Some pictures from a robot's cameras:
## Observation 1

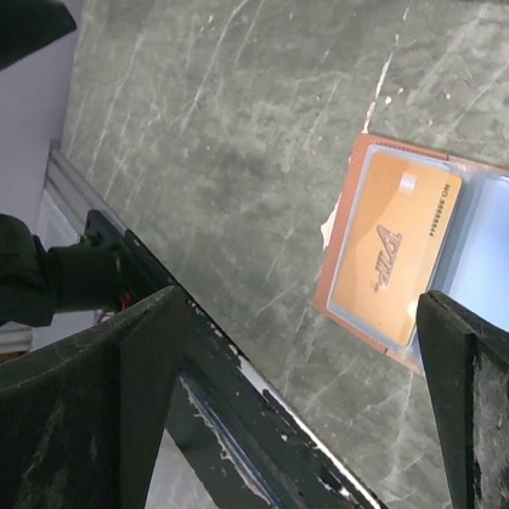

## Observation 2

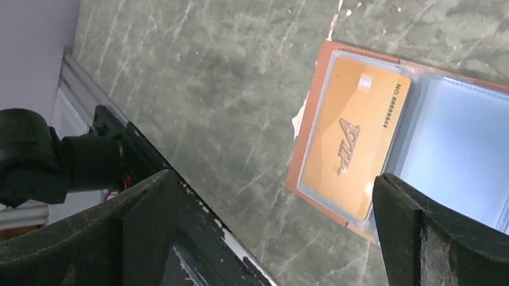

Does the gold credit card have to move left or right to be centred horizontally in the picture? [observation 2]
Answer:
left
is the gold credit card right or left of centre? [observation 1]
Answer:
right
